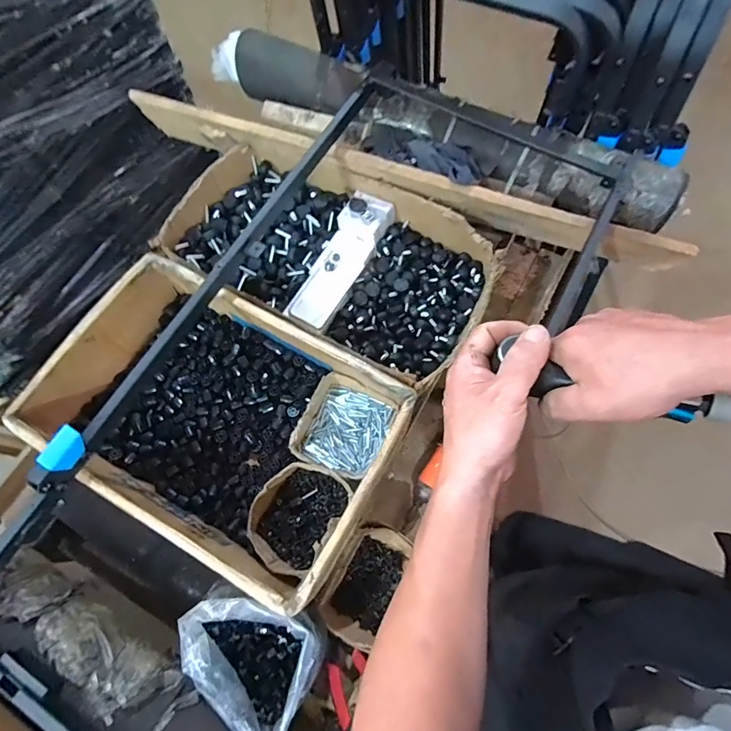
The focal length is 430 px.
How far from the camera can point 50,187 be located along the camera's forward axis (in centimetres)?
112.7

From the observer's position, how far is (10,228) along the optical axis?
1.124 metres

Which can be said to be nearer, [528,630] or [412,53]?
[528,630]

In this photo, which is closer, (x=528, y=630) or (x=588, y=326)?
(x=588, y=326)

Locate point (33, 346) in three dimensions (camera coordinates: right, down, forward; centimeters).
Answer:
(-104.1, -5.9, 135.4)

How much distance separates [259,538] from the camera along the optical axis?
0.706 metres

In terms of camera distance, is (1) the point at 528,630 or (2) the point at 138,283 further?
(2) the point at 138,283

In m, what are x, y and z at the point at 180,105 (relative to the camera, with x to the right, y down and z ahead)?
(-0.359, -0.506, 0.840)

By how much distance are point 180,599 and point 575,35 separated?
1145 millimetres

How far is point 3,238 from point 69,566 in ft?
2.857

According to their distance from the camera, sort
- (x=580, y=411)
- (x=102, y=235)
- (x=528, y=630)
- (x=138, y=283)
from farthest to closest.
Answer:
(x=102, y=235) → (x=138, y=283) → (x=528, y=630) → (x=580, y=411)

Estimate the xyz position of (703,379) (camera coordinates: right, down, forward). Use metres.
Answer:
(0.223, 0.009, 0.285)

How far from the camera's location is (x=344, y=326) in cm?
79.7

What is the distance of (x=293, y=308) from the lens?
79.6 cm

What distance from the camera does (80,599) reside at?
580 millimetres

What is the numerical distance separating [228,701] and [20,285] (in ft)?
4.095

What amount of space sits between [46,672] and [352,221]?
31.96 inches

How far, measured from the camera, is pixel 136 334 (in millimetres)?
797

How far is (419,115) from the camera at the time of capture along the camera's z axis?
80.6cm

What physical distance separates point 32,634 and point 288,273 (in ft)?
2.192

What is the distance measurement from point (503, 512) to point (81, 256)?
1.544 meters

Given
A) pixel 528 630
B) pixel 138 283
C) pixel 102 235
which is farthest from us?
pixel 102 235

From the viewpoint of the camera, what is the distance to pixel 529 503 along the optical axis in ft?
4.460
